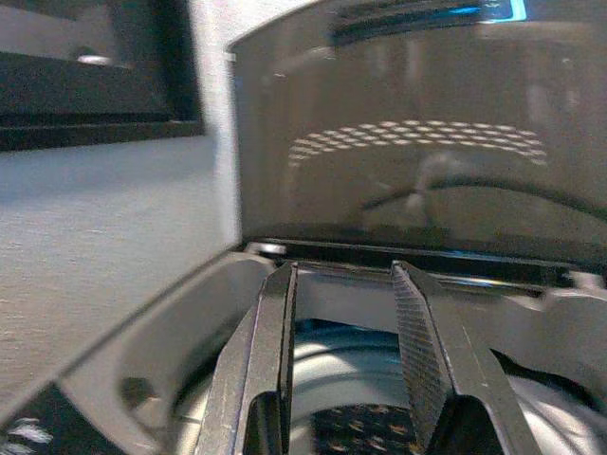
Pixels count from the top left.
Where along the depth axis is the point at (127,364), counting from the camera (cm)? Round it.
31
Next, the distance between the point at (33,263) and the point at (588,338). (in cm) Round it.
56
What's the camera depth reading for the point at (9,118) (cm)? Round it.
38
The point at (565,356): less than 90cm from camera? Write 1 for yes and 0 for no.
1
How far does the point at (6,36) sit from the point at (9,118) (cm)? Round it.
8
